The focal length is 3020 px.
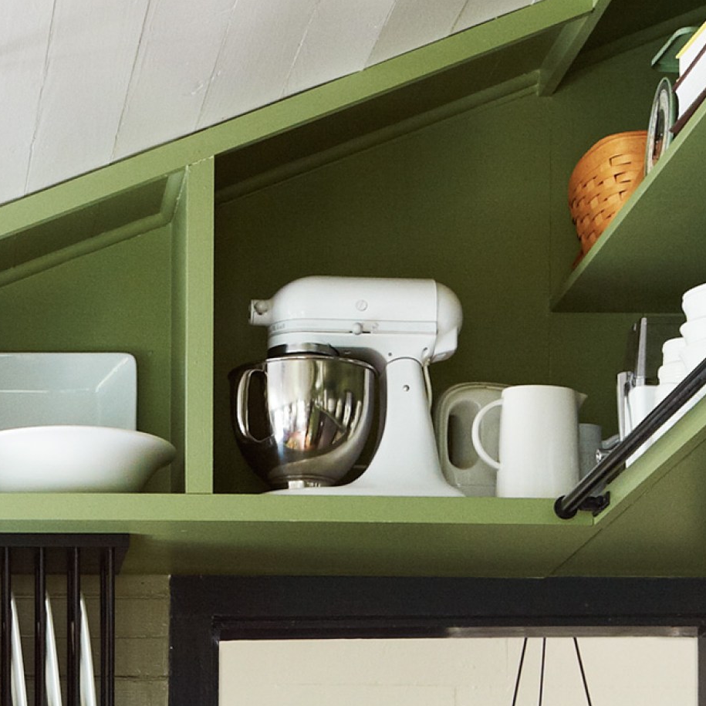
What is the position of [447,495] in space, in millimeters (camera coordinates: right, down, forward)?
(127, 191, 4049)

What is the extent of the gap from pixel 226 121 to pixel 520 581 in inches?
34.5

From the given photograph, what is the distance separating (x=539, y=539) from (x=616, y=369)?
0.65 metres

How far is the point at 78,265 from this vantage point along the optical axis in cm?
466

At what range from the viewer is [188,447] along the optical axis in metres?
3.99

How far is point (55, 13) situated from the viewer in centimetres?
337

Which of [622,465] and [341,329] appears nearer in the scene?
[622,465]

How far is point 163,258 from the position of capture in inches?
184

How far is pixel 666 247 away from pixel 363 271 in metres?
0.66

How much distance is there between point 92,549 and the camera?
14.2 feet

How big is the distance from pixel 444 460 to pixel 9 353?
70 centimetres

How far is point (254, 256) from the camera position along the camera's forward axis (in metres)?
4.70

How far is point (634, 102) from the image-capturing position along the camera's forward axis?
15.8 ft

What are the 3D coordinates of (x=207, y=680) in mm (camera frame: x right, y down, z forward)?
(-217, 490, 4516)

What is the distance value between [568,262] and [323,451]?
0.70 m

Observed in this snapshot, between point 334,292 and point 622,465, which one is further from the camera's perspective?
point 334,292

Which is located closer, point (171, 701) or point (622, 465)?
point (622, 465)

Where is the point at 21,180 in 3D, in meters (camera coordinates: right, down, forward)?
(-0.46, -0.24, 4.17)

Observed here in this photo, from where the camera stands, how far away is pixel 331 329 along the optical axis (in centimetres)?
433

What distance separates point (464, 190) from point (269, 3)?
1146 mm

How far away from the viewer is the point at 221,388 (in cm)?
464
